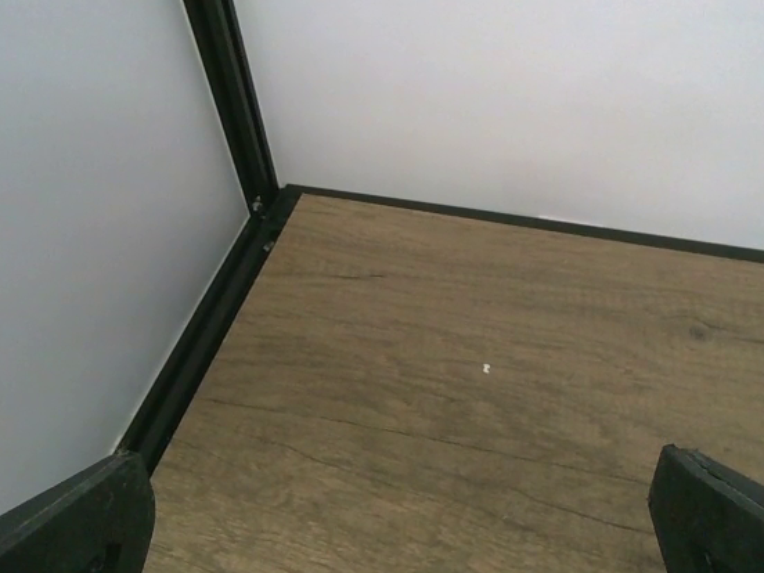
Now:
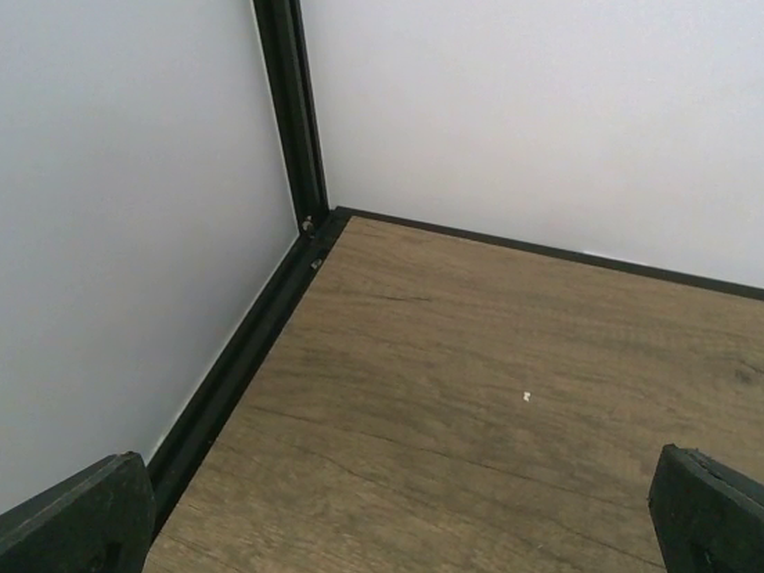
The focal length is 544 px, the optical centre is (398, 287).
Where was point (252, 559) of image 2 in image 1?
[216, 556]
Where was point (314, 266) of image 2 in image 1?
[266, 248]
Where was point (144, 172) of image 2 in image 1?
[67, 164]
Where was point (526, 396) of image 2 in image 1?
[486, 368]
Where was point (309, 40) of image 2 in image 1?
[239, 10]
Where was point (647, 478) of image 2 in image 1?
[607, 442]
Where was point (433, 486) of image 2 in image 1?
[397, 466]
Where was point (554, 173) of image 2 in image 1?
[504, 139]
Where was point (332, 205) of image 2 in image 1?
[282, 183]
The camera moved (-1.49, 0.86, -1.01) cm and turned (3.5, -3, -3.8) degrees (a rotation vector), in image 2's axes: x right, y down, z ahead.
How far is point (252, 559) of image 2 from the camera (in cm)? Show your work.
Same point in image 1: (216, 556)
Lens distortion: small
Without the rotation = (216, 556) rotated by (-3.5, 3, 3.8) degrees = (223, 581)
Shift in x = 223 − 252 = -29 px
Pixels from centre = 223 − 398 = -175 px
Depth = (focal length × move right − pixels from centre × move ahead) ÷ shift = (544 × (-1.49) − (-175) × (-1.01)) ÷ (-29) = (-810.56 − 176.75) ÷ (-29) = -987.31 ÷ (-29) = 34.0 cm
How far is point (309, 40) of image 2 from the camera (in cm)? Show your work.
Same point in image 1: (239, 10)
Lens distortion: small
Without the rotation = (239, 10) rotated by (-3.5, 3, 3.8) degrees = (290, 45)
Shift in x = 290 − 309 = -19 px
Pixels from centre = 290 − 398 = -108 px
Depth = (focal length × move right − pixels from centre × move ahead) ÷ shift = (544 × (-1.49) − (-108) × (-1.01)) ÷ (-19) = (-810.56 − 109.08) ÷ (-19) = -919.64 ÷ (-19) = 48.4 cm
